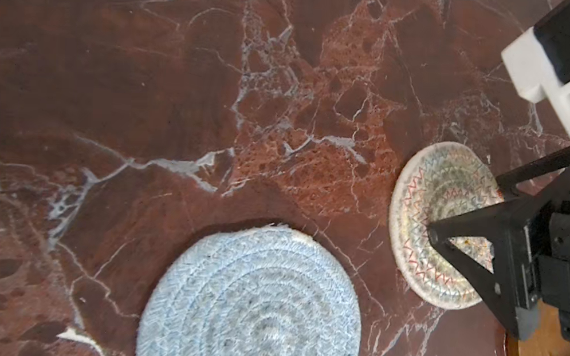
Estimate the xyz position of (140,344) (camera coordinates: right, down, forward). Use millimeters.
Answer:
(-58, 66, 187)

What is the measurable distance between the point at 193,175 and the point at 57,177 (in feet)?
0.169

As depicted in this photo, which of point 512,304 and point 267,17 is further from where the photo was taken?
point 267,17

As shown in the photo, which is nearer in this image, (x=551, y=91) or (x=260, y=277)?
(x=551, y=91)

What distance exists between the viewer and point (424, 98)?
25.6 cm

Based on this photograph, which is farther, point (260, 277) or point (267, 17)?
point (267, 17)

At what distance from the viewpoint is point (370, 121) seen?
0.790 feet

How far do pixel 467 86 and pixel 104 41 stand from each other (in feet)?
0.746

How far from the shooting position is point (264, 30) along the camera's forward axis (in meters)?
0.227

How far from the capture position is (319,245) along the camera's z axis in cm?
21.5

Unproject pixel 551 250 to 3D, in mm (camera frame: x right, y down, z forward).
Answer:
(126, 33, 159)

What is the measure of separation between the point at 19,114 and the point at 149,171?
0.051 metres

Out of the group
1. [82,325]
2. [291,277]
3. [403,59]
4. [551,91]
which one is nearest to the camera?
[551,91]

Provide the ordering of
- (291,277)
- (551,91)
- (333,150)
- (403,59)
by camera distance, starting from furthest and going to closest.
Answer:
(403,59)
(333,150)
(291,277)
(551,91)

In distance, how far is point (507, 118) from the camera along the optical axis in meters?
0.280

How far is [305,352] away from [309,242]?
5.3 centimetres

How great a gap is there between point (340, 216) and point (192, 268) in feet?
0.269

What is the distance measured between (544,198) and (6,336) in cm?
23.0

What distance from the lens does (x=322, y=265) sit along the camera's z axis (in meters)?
0.214

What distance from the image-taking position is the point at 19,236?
0.186m

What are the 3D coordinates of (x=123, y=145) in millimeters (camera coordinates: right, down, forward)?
(-69, -14, 200)

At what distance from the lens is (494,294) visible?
0.183 m

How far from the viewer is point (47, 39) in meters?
0.197
